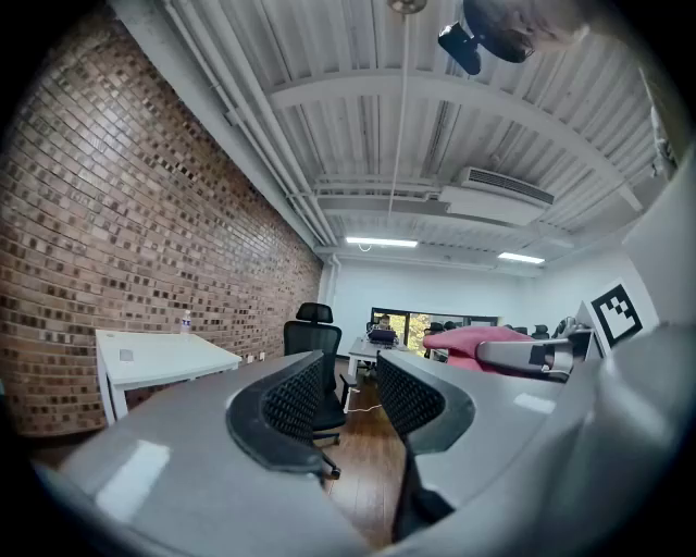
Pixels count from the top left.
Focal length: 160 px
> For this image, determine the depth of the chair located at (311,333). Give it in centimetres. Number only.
137.6
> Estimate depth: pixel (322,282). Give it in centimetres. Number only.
393.9
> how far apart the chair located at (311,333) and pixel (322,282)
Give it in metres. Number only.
2.602
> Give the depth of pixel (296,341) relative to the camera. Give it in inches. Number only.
51.2
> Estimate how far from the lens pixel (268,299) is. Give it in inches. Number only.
79.8
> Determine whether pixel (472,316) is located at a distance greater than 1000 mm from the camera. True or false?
true
